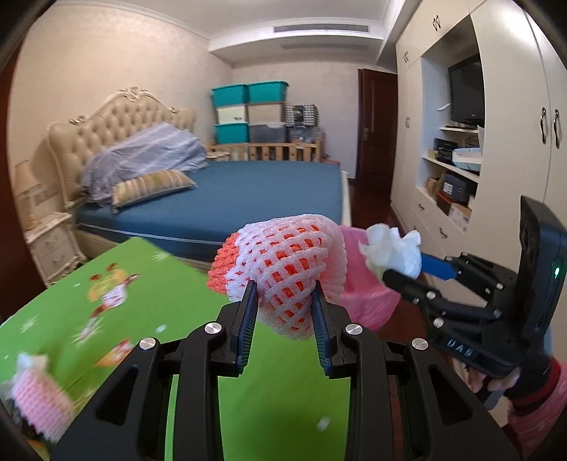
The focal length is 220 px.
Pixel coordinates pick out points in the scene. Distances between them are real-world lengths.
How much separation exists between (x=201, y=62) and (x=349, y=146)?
290.7 cm

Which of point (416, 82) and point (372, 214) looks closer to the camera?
point (416, 82)

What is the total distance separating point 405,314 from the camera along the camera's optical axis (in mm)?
1103

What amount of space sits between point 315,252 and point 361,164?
147.11 inches

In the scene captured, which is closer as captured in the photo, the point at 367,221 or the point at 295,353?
the point at 295,353

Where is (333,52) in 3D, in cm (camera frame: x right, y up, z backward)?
(83.1, 312.8, -272.0)

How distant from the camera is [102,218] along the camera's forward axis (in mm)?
1028

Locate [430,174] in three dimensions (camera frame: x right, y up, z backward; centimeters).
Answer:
(128.4, 53.6, -158.8)

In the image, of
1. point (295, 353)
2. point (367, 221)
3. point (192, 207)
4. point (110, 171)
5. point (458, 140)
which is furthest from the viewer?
point (367, 221)

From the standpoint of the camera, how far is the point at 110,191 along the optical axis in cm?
114.6

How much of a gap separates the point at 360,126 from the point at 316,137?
980 millimetres

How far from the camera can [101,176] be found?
1.10m

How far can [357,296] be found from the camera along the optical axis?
0.28 meters

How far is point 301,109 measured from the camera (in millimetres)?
2680

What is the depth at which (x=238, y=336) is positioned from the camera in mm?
73

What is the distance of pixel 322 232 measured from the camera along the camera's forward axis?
0.429ft

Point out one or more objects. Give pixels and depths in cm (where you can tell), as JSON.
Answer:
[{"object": "green patterned tablecloth", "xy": [106, 312], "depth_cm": 24.5}, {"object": "pink bin", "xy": [361, 290]}, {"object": "pink-and-white foam fruit net", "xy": [283, 262]}]

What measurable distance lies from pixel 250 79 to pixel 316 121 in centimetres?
183.8
